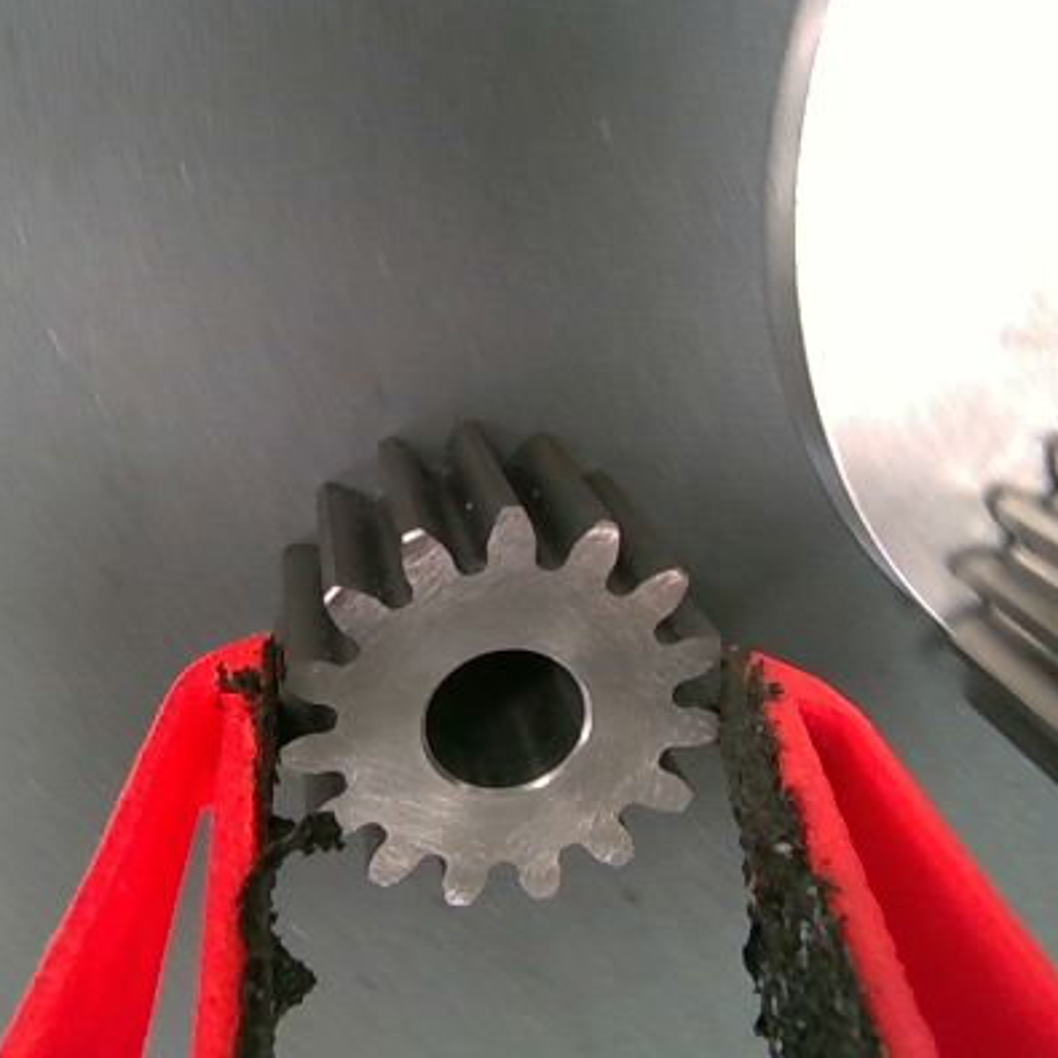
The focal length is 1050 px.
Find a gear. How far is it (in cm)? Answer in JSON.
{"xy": [470, 617], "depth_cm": 9.2}
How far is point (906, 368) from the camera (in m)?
0.115
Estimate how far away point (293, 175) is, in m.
0.109
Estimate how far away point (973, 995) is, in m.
0.066
